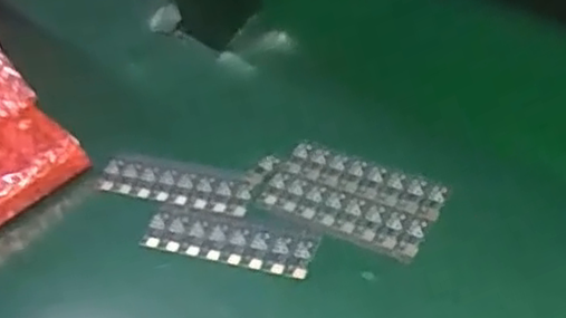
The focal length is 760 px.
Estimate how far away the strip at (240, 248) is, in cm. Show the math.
Opposite edges: (148, 223), (313, 257)
True size ≈ 8.9 cm
Size in pixels = √((313 - 148)² + (257 - 223)²) = 168 px
Depth = focal length × true size / size in pixels = 760 × 8.9 / 168 = 40.3 cm
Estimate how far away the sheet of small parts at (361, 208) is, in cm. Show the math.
Opposite edges: (257, 164), (431, 226)
True size ≈ 9.9 cm
Size in pixels = √((431 - 257)² + (226 - 164)²) = 185 px
Depth = focal length × true size / size in pixels = 760 × 9.9 / 185 = 40.7 cm
